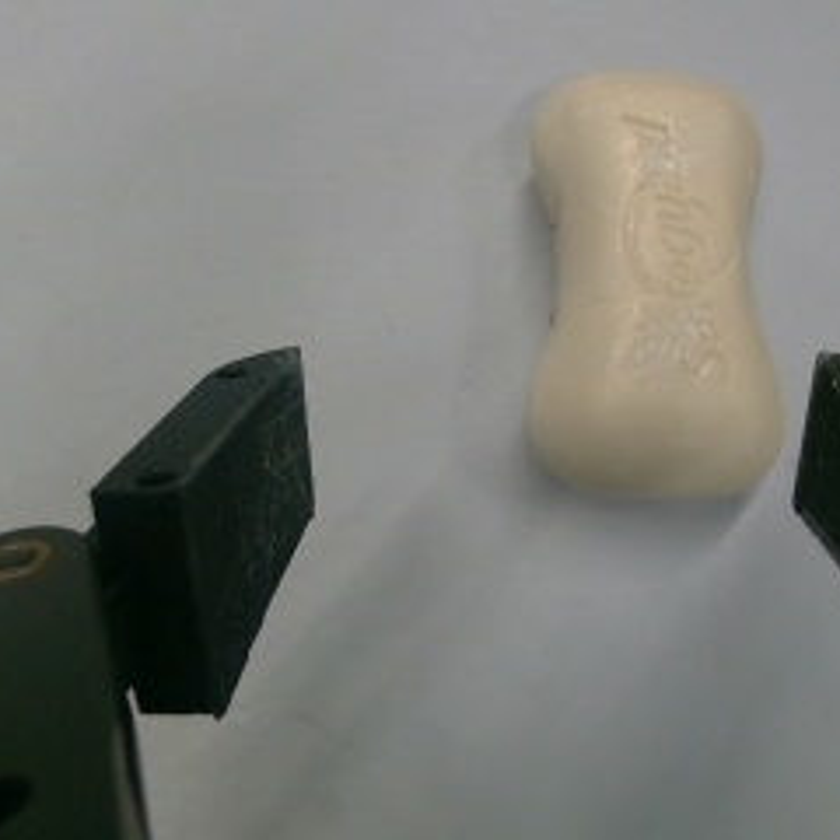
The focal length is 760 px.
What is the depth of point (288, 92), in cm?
18.3
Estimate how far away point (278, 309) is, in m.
0.169
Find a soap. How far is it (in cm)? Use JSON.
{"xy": [652, 400], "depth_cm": 14.0}
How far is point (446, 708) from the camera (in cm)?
15.0
